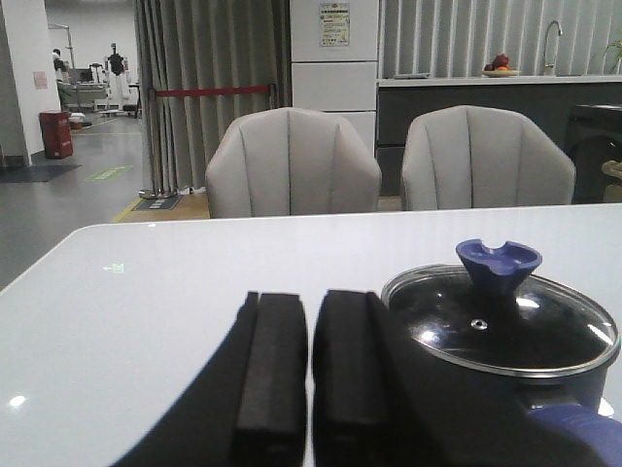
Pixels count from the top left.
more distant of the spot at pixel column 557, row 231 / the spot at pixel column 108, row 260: The spot at pixel column 557, row 231
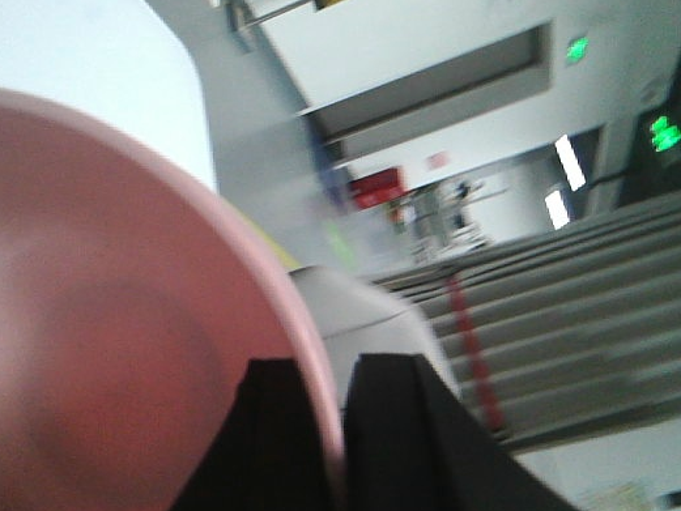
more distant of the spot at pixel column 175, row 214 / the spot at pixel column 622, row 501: The spot at pixel column 622, row 501
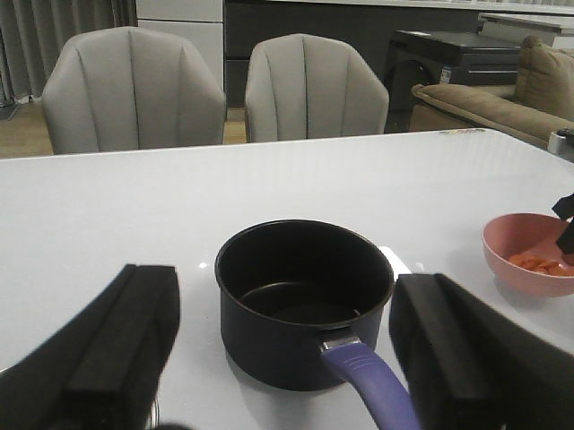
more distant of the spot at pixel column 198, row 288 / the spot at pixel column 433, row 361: The spot at pixel column 198, row 288
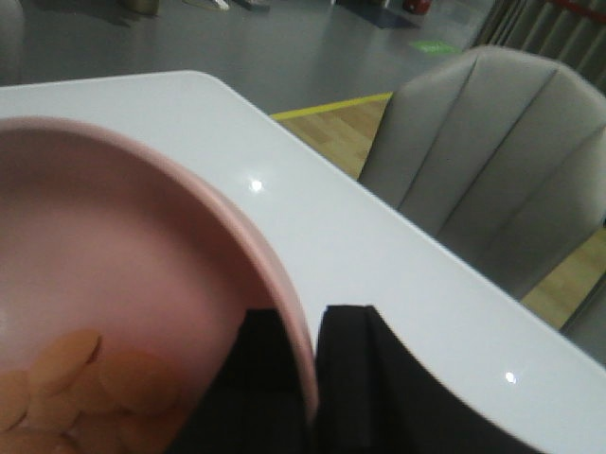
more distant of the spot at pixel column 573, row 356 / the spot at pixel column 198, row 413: The spot at pixel column 573, row 356
